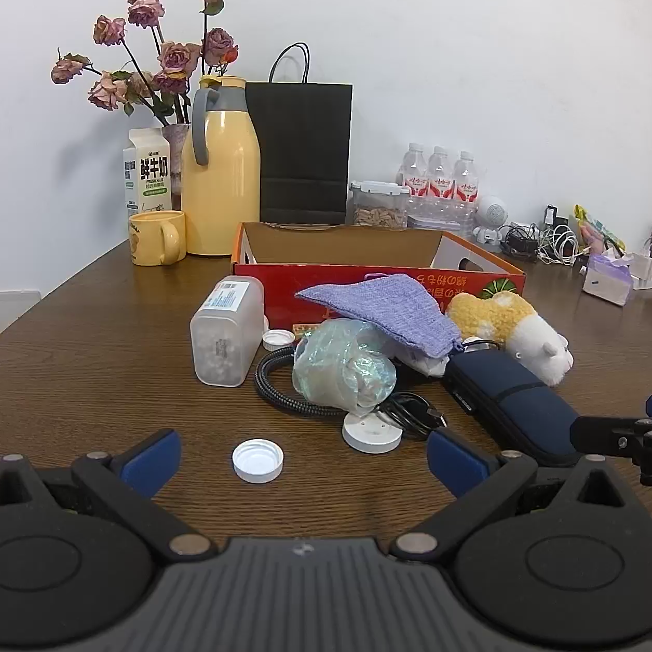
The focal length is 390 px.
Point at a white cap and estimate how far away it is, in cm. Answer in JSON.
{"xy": [258, 460], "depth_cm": 21.9}
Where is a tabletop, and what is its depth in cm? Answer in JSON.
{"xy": [73, 363], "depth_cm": 31.6}
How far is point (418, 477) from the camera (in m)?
0.222
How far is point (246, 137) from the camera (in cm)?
57.8
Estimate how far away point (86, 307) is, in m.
0.431
